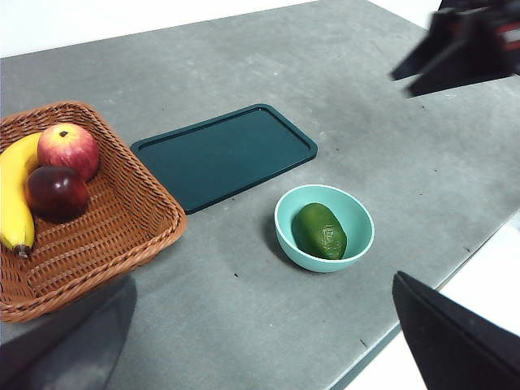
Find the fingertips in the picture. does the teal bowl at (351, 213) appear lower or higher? In the picture, the teal bowl at (351, 213) appears higher than the fingertips.
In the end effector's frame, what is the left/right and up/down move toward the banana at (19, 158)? Shift 29.7 cm left and 4.3 cm down.
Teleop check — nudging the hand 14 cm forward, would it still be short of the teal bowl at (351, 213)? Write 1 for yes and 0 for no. 1
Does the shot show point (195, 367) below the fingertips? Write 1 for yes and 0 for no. 1.
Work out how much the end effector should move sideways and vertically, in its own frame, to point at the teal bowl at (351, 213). Shift 10.8 cm right and 11.6 cm down.
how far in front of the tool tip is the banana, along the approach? That'd be 32.6 cm.
